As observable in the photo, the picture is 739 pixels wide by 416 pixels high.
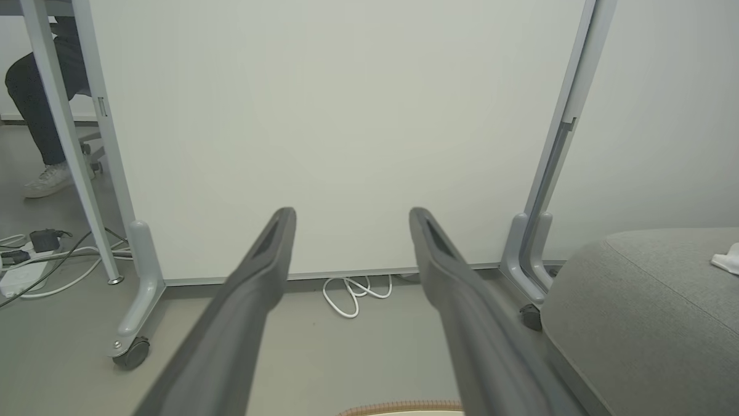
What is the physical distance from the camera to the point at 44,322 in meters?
0.68

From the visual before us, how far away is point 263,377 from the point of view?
607 mm

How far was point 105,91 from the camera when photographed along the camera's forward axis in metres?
0.53

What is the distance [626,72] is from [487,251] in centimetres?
55.6

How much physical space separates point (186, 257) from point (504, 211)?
2.690 feet

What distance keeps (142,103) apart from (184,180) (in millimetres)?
169

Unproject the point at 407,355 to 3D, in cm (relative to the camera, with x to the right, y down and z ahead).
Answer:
(8.6, 33.2, 69.1)

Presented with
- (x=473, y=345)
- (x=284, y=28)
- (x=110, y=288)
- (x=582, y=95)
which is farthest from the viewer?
(x=110, y=288)

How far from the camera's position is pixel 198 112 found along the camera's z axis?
57.6cm

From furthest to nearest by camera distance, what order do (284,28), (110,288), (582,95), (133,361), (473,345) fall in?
(110,288) > (582,95) > (133,361) > (284,28) > (473,345)

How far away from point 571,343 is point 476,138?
456mm

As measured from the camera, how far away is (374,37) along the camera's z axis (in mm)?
574

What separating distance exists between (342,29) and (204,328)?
2.021 ft

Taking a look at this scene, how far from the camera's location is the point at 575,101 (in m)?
0.71

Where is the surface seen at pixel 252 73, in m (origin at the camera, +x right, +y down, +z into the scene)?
(-0.226, -0.262, 0.564)

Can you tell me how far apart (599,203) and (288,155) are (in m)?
0.87

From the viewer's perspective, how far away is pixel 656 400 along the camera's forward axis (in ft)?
1.33

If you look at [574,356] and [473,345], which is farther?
[574,356]

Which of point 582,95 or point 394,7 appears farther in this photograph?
point 582,95

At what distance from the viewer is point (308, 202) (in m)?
0.70

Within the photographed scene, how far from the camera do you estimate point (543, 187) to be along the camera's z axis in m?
0.81

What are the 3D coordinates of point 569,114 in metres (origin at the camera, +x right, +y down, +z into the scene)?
(0.492, -0.230, 0.726)

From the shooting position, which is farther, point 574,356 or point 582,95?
point 582,95
